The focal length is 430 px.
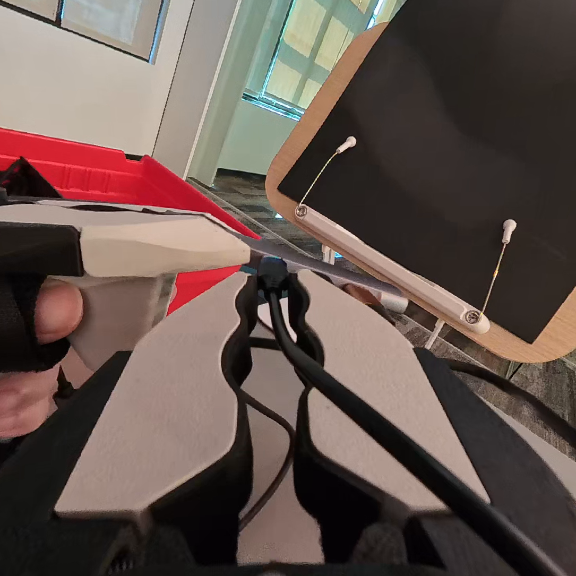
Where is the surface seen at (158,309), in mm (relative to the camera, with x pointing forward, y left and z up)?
(152, 46, -8)

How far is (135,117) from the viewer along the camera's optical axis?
333.3cm

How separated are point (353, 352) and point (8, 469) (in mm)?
68

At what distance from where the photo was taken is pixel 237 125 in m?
4.242

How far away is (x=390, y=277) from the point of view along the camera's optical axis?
0.402m

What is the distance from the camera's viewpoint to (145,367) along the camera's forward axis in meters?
0.089

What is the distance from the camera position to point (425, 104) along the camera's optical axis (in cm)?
43.4

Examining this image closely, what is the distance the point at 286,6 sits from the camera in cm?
405.0

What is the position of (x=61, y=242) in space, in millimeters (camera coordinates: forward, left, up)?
(125, 67, 13)

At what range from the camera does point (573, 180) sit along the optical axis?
14.70 inches

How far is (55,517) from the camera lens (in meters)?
0.061

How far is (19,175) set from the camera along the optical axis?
405 millimetres

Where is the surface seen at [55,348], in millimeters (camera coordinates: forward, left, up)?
(144, 80, -21)

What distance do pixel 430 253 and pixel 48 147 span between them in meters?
0.394
